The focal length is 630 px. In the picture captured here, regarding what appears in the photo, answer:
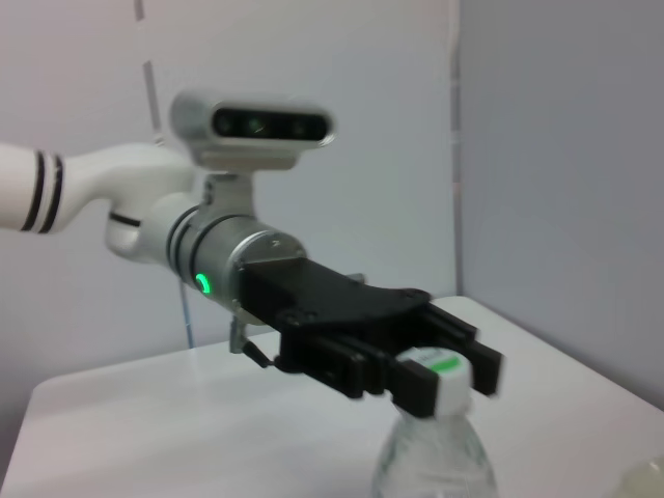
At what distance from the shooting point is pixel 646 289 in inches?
23.90

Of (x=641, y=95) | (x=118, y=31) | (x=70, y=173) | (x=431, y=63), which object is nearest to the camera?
(x=70, y=173)

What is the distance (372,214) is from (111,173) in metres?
0.476

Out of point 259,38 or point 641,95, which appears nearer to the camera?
point 641,95

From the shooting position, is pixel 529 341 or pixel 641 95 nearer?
pixel 641 95

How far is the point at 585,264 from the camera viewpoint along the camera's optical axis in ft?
2.231

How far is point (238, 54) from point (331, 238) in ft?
0.871

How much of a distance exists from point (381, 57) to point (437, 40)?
3.19 inches

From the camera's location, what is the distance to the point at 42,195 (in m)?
0.419

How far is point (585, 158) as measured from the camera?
2.132 ft

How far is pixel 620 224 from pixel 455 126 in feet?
1.018

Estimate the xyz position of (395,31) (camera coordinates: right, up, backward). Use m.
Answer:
(0.073, 0.282, -0.814)

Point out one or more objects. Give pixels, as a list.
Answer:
- bottle (433, 446)

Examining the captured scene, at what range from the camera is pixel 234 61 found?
30.13 inches

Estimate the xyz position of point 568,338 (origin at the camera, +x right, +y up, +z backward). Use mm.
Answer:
(264, -102, -730)

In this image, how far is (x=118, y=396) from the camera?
0.722 m

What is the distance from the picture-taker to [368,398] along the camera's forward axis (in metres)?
0.663

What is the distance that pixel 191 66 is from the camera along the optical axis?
752 millimetres
